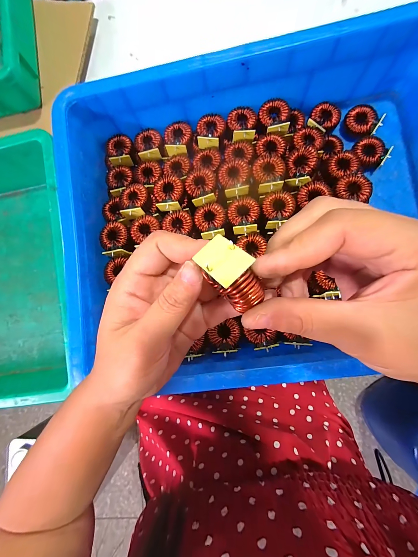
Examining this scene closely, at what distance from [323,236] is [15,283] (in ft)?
1.284

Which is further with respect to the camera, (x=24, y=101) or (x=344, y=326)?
(x=24, y=101)

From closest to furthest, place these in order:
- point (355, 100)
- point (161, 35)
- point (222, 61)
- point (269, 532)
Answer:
point (269, 532) < point (222, 61) < point (355, 100) < point (161, 35)

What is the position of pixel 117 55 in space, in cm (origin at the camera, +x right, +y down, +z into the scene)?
(-13.8, -33.7, 34.7)

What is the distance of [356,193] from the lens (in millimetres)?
242

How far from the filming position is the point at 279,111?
10.83 inches

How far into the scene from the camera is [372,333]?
106mm

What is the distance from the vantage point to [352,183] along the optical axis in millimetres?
245

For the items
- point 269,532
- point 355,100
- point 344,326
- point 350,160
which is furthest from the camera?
point 355,100

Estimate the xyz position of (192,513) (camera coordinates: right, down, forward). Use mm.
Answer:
(-16, 228, 222)

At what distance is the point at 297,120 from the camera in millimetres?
288

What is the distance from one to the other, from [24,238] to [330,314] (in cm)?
39.0

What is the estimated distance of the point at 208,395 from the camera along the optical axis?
41.4 cm

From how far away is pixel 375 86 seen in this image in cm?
27.8

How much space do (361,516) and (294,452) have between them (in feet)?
0.340

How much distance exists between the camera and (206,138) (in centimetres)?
27.9

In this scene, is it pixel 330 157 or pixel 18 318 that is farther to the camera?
pixel 18 318

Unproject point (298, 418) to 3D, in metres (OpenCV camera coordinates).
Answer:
(0.136, 0.213, 0.349)

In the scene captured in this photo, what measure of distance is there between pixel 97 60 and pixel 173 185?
0.269 meters

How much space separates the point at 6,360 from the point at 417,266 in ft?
1.469

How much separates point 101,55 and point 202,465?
61.2 centimetres

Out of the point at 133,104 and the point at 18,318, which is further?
the point at 18,318

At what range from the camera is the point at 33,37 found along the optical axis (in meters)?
0.331
